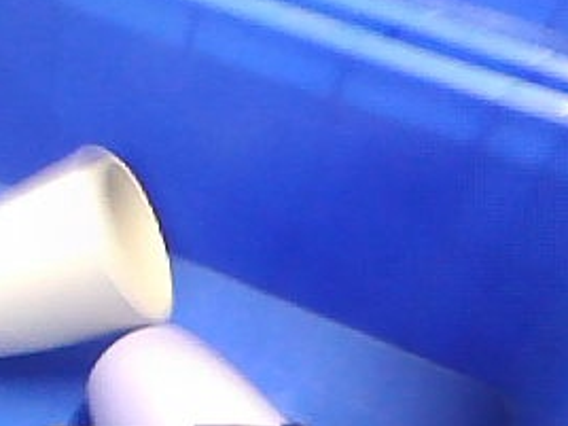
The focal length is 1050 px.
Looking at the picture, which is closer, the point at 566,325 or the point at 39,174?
the point at 566,325

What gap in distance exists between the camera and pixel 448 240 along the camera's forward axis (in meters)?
0.482

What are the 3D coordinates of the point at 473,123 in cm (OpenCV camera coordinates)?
(7.7, -3.7, 44.5)

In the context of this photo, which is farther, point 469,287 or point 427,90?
point 469,287

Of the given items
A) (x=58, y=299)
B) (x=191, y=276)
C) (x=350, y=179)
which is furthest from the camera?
(x=191, y=276)

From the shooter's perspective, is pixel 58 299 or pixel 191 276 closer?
pixel 58 299

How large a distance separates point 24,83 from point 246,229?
132 mm

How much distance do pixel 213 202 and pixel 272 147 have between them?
0.165ft

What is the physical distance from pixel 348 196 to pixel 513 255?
0.076m

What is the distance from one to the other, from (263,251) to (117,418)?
5.58 inches

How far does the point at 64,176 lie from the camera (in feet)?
1.472

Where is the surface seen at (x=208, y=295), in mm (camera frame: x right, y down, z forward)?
(-38, 42, 535)

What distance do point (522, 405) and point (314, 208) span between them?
0.131 metres

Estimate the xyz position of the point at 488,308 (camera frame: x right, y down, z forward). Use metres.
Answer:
(0.093, 0.044, 0.497)

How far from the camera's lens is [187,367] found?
0.420m

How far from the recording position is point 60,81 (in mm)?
503

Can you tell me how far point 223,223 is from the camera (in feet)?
1.711

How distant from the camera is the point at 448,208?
472 mm

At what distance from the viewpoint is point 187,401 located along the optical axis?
1.317 ft

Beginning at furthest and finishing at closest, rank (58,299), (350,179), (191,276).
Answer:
(191,276) > (350,179) > (58,299)

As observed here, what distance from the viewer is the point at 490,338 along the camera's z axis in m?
0.507

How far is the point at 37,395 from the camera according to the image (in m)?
0.472

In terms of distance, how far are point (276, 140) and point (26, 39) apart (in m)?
0.131
